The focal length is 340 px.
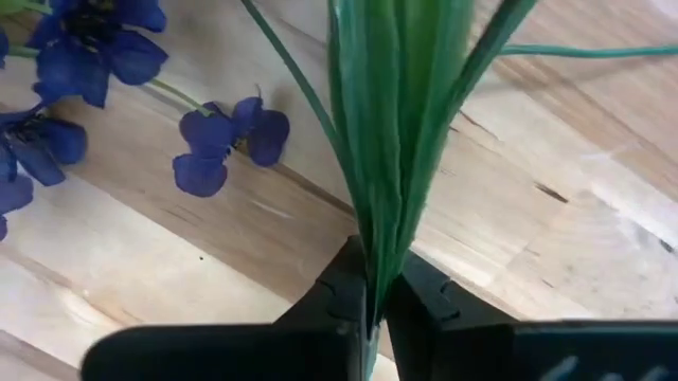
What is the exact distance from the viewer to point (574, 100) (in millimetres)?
93

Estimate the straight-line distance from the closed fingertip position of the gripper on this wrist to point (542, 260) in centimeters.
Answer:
5.3

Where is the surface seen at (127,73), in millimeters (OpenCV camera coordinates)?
(-53, -29, 83)

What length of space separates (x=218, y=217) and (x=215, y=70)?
0.160 feet

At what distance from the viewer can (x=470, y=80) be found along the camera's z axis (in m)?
0.094

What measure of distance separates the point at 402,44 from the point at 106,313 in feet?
0.508

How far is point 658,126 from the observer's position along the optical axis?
92mm

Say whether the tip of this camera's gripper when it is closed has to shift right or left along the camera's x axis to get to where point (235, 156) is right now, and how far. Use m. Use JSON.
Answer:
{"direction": "left", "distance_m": 0.046}

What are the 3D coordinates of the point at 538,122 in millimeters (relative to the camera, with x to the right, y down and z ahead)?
(54, -20, 96)

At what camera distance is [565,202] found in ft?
0.336

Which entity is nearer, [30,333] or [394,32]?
[394,32]

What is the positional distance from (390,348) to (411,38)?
107mm

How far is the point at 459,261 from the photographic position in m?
0.113

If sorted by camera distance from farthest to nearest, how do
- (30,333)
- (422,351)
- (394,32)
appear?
1. (30,333)
2. (394,32)
3. (422,351)

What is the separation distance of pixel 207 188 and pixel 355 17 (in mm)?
62

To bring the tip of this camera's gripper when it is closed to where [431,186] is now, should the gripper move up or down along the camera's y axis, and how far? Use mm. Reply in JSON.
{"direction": "up", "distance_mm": 20}

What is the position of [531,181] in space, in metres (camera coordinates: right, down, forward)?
(0.055, -0.003, 0.102)

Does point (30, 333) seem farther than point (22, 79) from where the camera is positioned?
Yes

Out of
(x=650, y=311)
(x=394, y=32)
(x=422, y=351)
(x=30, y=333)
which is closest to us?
(x=422, y=351)

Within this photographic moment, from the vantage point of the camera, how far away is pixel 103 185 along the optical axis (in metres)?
0.120

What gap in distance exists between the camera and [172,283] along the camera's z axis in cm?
13.2

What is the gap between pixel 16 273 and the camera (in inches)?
5.54

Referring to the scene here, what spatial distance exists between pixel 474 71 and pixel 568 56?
0.079 feet

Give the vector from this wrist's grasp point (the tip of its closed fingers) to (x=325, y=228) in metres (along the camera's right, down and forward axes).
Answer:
(-0.017, -0.006, 0.005)

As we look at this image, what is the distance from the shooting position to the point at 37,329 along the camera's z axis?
151 millimetres
